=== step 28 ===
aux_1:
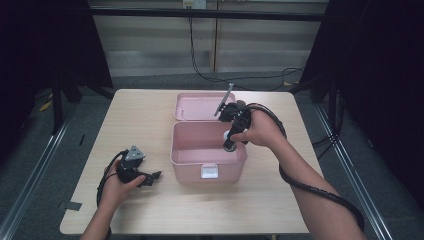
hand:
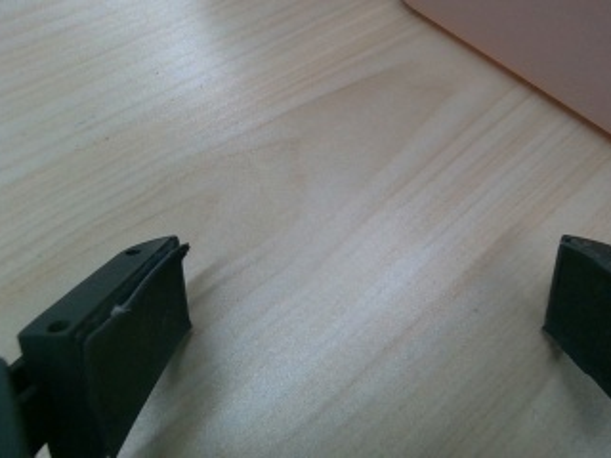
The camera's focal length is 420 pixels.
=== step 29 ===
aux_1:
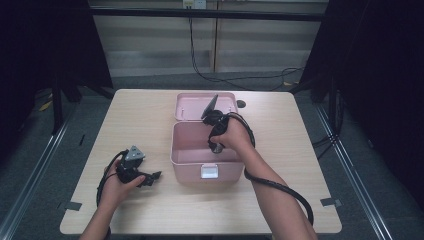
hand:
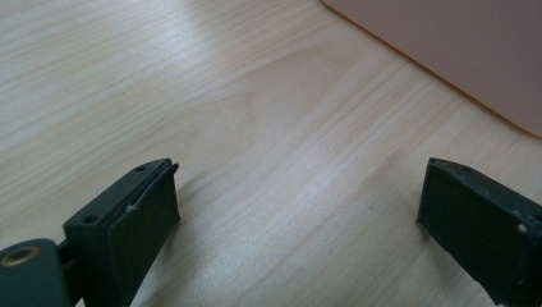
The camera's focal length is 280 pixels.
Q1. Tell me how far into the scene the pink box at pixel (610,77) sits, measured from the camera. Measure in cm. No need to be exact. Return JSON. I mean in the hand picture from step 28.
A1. {"value_cm": 10}

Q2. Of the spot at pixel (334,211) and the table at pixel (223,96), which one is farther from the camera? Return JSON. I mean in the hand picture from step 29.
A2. {"value": "table at pixel (223,96)"}

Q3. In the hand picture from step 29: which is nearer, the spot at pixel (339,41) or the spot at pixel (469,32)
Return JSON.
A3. {"value": "spot at pixel (469,32)"}

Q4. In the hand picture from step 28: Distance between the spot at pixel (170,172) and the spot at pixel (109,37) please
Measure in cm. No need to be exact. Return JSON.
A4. {"value_cm": 7}

